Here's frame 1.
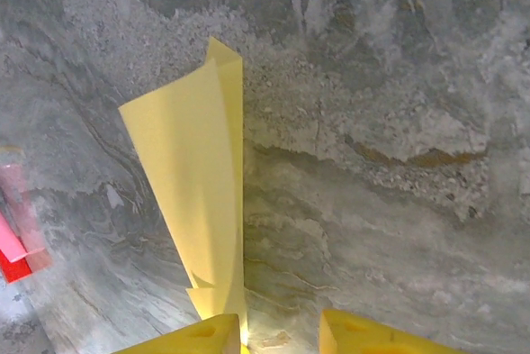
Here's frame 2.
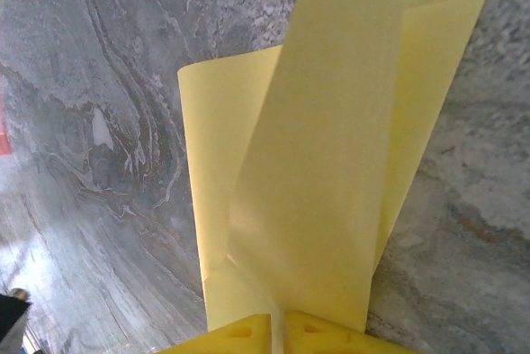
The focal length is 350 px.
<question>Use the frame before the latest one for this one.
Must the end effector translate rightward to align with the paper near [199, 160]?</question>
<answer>No</answer>
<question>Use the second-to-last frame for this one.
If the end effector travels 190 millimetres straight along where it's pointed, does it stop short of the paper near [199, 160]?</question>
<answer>No</answer>
